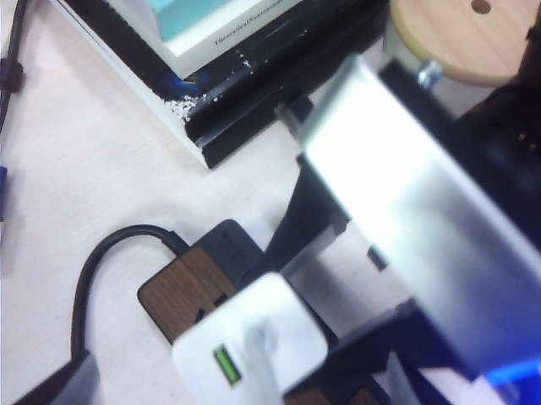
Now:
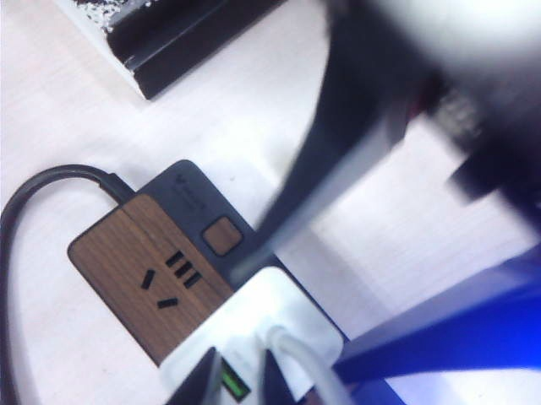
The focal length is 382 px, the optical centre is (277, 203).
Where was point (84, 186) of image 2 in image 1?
[150, 241]
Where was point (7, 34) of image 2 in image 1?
[103, 120]
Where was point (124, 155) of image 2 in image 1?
[187, 215]
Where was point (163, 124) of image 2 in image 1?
[219, 190]
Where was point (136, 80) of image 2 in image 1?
[203, 154]
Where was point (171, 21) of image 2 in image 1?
[230, 110]
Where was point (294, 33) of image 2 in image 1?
hidden
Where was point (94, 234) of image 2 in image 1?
[158, 280]
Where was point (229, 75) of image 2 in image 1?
[275, 150]
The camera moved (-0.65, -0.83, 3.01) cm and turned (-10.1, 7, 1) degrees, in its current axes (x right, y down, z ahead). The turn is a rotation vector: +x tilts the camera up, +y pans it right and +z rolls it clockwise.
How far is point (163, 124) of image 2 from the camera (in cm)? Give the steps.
Same point in image 1: (219, 190)
Lens distortion: small
With the camera's turn undone = (219, 190) rotated by (10.1, -7, -1) degrees = (167, 122)
Disparity in x = 167 − 163 = 4 px, too small to triangulate
Depth by eye ≈ 21.9 cm
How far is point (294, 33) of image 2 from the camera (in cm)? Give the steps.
Same point in image 1: hidden, so can't triangulate
Depth by eye ≈ 23.7 cm
